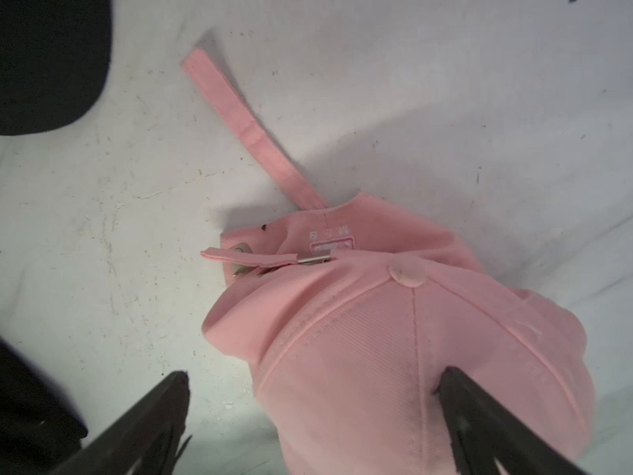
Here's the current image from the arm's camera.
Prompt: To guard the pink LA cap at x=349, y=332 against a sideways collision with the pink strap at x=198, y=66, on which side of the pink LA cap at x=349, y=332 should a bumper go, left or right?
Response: left

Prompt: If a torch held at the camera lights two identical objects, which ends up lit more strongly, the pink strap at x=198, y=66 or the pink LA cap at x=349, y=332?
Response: the pink LA cap

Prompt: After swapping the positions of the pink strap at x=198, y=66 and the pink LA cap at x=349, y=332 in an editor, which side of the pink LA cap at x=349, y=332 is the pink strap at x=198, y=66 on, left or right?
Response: right

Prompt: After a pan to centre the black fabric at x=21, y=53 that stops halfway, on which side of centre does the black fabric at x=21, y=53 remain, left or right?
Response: left

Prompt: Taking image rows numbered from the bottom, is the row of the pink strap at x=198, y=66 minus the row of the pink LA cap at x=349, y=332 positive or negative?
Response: positive

